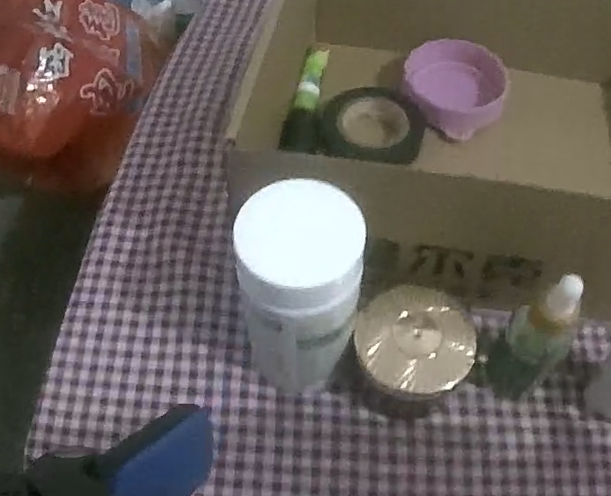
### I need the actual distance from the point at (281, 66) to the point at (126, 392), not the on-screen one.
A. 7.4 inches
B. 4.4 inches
A

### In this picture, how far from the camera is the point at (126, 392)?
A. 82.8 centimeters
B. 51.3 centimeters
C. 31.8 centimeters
C

